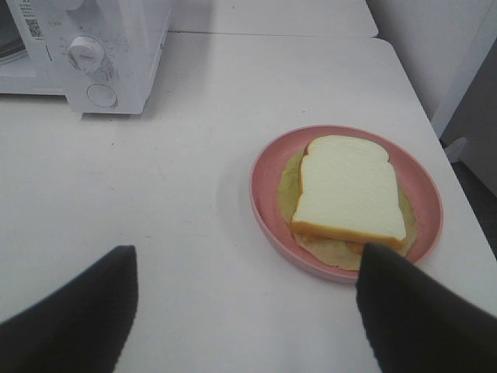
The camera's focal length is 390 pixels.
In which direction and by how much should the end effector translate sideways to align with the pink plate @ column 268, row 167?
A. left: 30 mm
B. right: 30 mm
B
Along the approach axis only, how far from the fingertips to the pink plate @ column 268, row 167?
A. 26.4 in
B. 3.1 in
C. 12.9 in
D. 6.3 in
C
